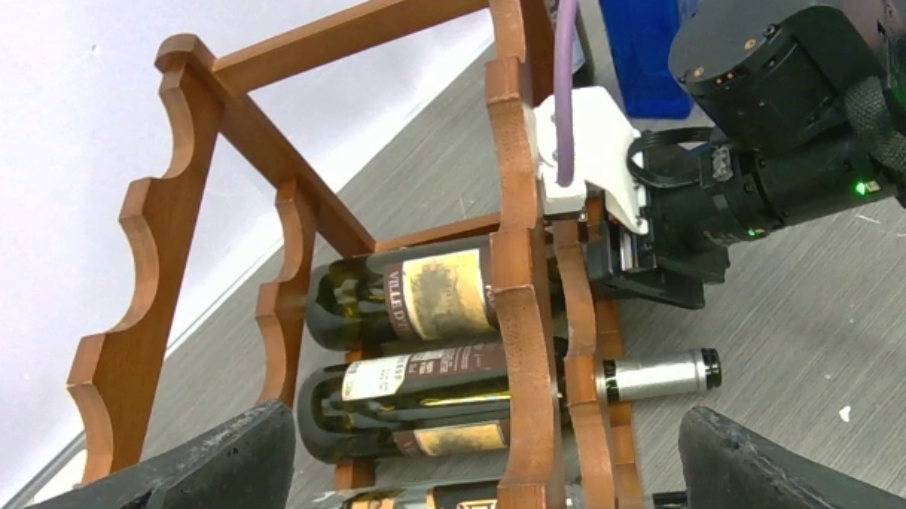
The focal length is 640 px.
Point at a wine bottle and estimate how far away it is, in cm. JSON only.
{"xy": [409, 293], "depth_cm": 47.9}
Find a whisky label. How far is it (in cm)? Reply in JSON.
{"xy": [461, 502], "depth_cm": 38.6}
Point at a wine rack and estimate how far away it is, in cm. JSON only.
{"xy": [209, 82], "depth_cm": 39.4}
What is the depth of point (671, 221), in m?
0.341
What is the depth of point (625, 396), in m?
0.432
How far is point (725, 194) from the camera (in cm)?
31.7
